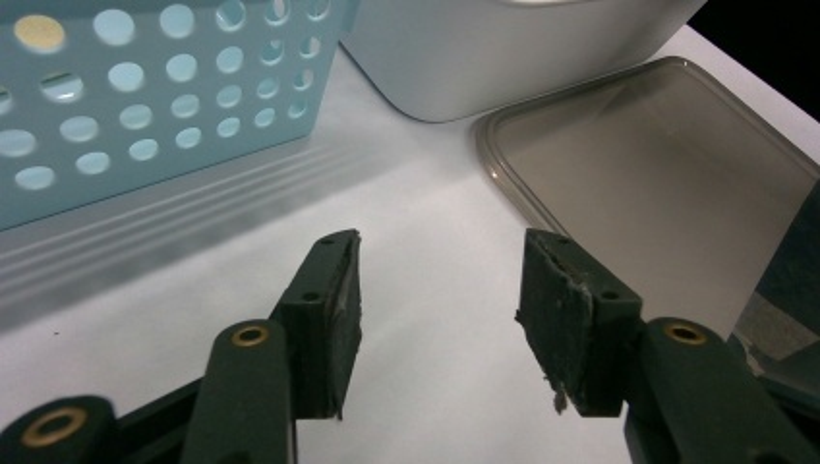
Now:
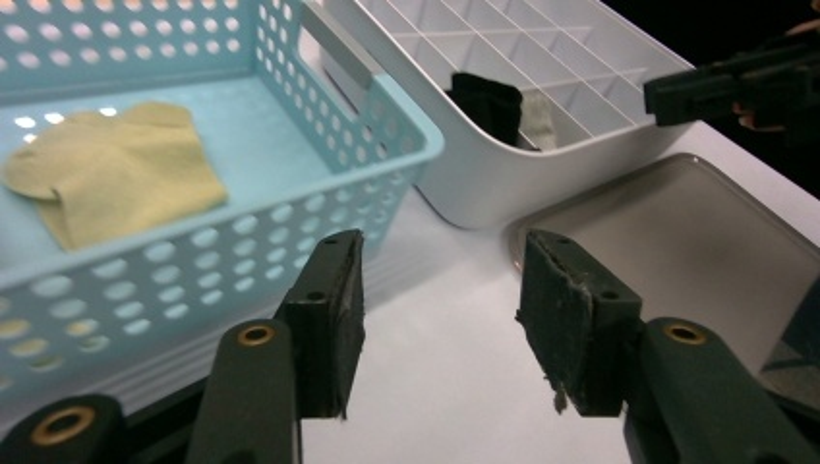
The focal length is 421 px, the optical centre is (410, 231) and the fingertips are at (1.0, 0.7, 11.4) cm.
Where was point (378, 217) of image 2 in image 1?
[298, 83]
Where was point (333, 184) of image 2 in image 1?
out of view
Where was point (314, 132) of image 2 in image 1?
out of view
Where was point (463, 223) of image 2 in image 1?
[418, 113]
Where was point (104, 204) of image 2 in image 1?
out of view
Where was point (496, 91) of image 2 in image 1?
out of view
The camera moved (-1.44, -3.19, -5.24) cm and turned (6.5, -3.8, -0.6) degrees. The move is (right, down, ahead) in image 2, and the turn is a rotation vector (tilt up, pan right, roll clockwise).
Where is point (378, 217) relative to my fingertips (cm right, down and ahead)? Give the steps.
Same point in image 1: (298, 83)
Lens distortion: small
With the camera's turn undone = (298, 83) rotated by (-6.5, 3.8, 0.6) degrees = (332, 136)
Disparity in y = 136 - 217 = -81 px
Pixels from centre = 136 - 231 = -95 px
Depth = (focal length × move down - pixels from centre × move ahead) / disparity = (421 × (-3.19) - (-95) × (-5.24)) / (-81) = (-1342.99 - 497.8) / (-81) = -1840.79 / (-81) = 22.7 cm
Right of the camera = (x - centre x) × depth / focal length = (378 - 410) × 22.7 / 421 = -1.7 cm
Down from the camera = (y - centre y) × depth / focal length = (217 - 231) × 22.7 / 421 = -0.8 cm
From the fingertips = (right, down, depth) - fingertips = (-1.7, -0.8, 22.7) - (1.0, 0.7, 11.4) = (-2.7, -1.5, 11.3) cm
Would closing now pinch that exact spot? no
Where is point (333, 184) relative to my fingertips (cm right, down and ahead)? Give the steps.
Same point in image 1: out of view, so can't triangulate
Depth ≈ 16.5 cm
Right of the camera = (x - centre x) × depth / focal length = (333 - 410) × 16.5 / 421 = -3.0 cm
Down from the camera = (y - centre y) × depth / focal length = (184 - 231) × 16.5 / 421 = -1.8 cm
From the fingertips = (right, down, depth) - fingertips = (-3.0, -1.8, 16.5) - (1.0, 0.7, 11.4) = (-4.0, -2.5, 5.1) cm
Would closing now pinch that exact spot? no
